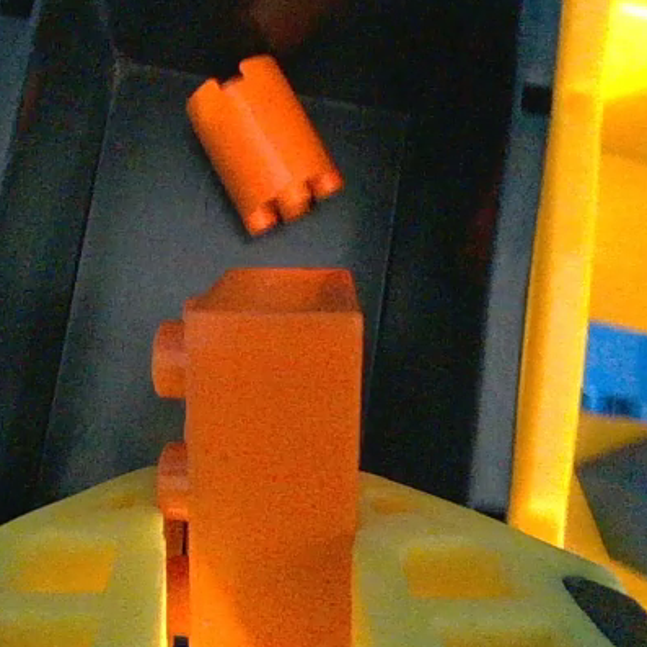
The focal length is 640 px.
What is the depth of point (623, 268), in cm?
21.2
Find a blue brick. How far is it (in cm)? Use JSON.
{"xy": [633, 370], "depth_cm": 17.5}
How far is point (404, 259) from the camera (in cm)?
19.2
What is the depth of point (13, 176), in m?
0.131
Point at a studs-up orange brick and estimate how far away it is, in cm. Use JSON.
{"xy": [263, 354], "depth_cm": 6.9}
